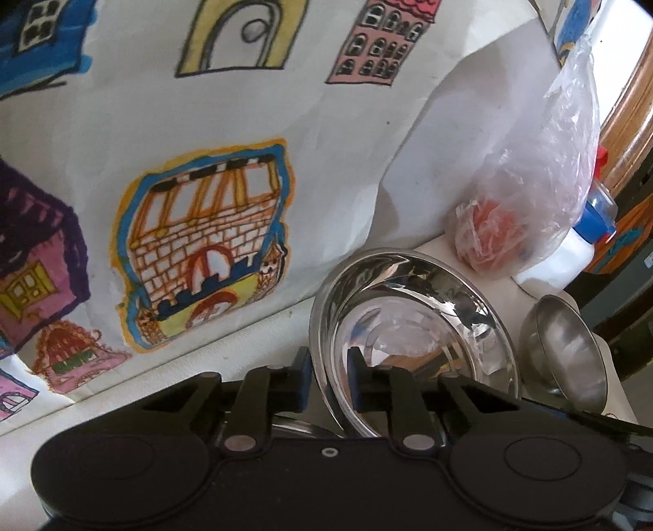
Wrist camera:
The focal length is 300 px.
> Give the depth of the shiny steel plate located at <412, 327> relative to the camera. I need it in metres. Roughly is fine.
0.21 m
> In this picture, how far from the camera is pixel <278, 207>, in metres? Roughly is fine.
0.12 m
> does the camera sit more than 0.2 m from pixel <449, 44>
No
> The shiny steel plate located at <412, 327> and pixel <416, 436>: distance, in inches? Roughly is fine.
6 in
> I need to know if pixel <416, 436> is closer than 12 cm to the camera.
Yes
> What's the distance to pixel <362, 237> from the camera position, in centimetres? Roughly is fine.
18 cm
